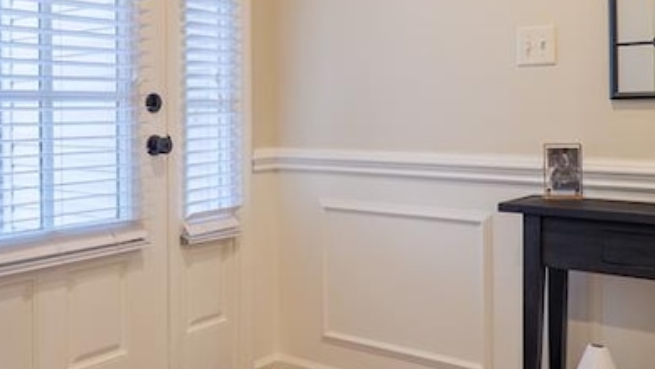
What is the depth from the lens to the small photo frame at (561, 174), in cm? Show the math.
Edge pixels: (563, 143), (563, 198)
True span across the line of sight ≈ 17.1 cm
Apparent span = 198 − 143 = 55 px
Focal length ≈ 760 px
Distance from the camera = focal length × true span ÷ apparent span = 760 × 17.1 ÷ 55 = 236.3 cm
